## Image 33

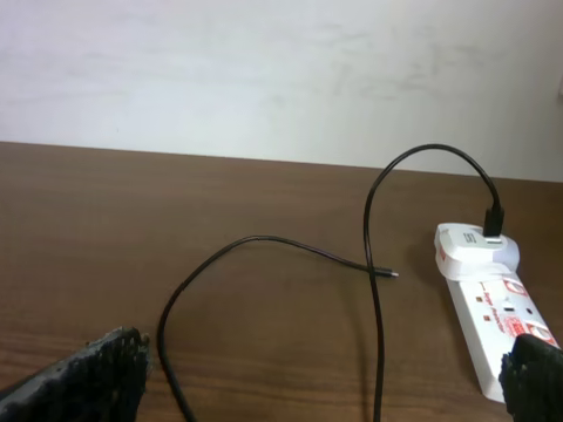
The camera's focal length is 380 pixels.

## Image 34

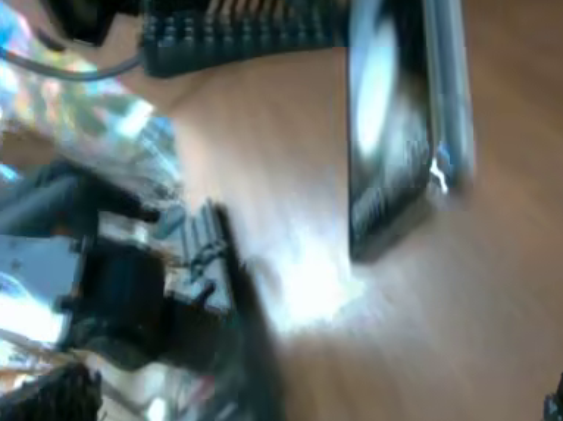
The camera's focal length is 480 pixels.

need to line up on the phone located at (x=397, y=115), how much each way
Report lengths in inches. right by 0.7 in; up by 1.8 in
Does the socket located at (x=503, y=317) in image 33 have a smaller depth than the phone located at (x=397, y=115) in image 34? no
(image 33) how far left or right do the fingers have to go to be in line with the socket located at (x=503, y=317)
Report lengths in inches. right by 5.5 in
